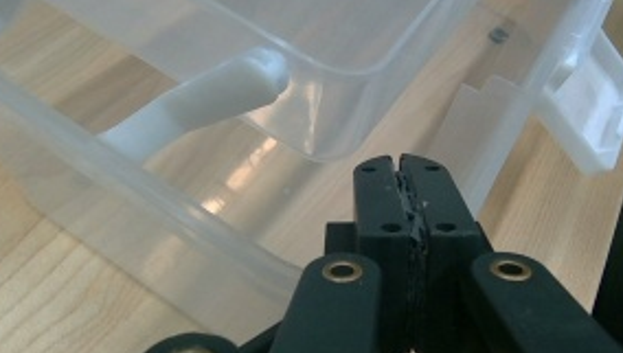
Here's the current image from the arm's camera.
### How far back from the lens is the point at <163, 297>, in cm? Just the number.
20.2

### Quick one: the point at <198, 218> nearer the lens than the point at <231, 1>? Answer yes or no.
yes

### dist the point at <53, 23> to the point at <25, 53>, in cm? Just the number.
2.8

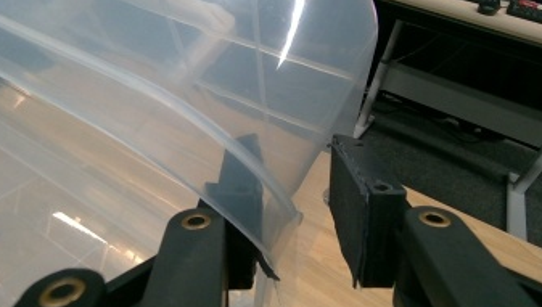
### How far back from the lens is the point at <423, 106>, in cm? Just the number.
201.3

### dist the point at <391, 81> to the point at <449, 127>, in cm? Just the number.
56.7

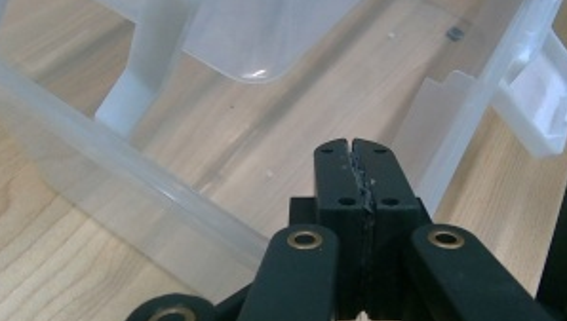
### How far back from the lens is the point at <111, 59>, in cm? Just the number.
27.4

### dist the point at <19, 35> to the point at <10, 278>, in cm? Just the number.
16.5

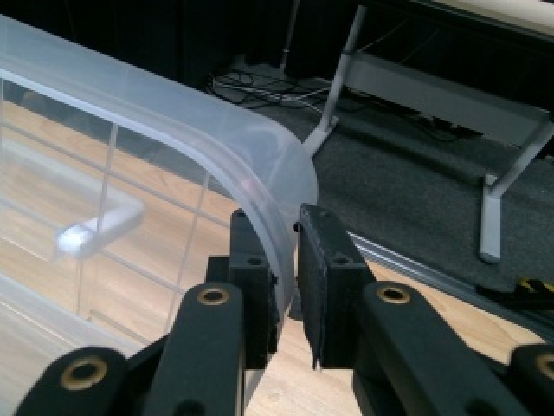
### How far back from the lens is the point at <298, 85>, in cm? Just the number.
198.2

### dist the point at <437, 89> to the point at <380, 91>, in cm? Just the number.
21.2

